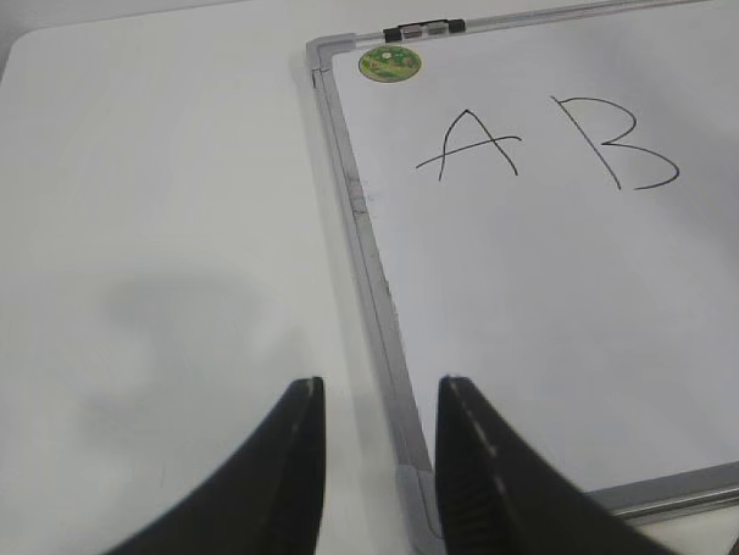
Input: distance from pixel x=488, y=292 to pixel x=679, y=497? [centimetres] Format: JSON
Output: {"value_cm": 14.9}
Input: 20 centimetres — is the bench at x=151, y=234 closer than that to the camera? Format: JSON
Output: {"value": false}
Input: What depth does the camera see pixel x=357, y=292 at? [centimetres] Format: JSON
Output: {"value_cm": 38.8}
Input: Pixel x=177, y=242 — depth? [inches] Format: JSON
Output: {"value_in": 16.6}
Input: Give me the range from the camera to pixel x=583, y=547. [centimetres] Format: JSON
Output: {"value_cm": 6.6}
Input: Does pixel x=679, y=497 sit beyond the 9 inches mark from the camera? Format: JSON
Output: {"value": true}
